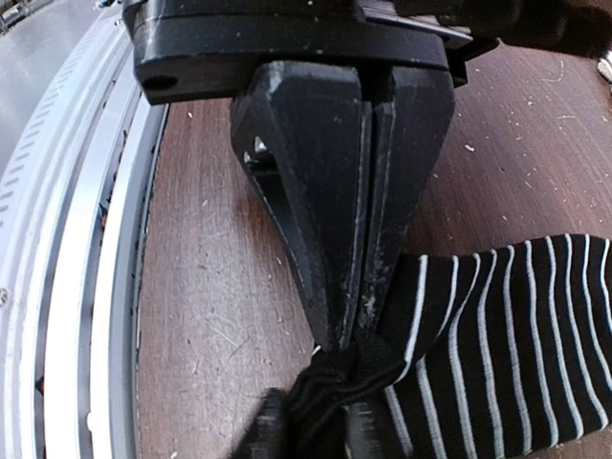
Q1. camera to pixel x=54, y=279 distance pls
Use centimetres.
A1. 12 cm

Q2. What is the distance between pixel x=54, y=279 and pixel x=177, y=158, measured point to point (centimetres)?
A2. 9 cm

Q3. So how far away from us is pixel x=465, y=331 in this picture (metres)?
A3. 0.10 m

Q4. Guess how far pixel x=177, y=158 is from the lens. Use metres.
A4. 0.15 m

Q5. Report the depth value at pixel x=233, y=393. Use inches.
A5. 4 in

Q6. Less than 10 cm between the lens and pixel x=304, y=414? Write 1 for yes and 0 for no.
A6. 1

